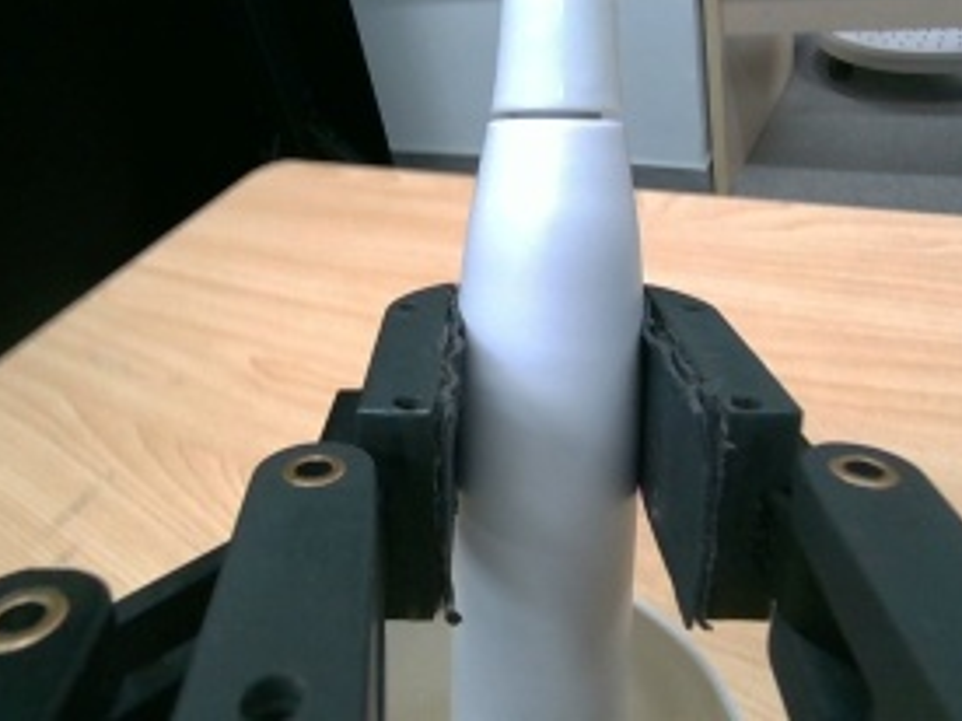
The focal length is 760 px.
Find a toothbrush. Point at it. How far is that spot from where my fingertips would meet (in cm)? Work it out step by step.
Where the fingertips would meet: at (541, 344), depth ≈ 11.2 cm
Toothbrush: at (550, 260), depth ≈ 8.7 cm
Forward = object depth − fingertip depth = 8.7 − 11.2 = -2.5 cm
Right of the fingertips ≈ -0.1 cm
Down from the fingertips ≈ -1.1 cm
Distance = √(forward² + right² + down²) = √((-2.5)² + (-0.1)² + (-1.1)²) = 2.7 cm
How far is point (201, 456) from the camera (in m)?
0.325
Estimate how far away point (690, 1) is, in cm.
126.8
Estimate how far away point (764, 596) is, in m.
0.076
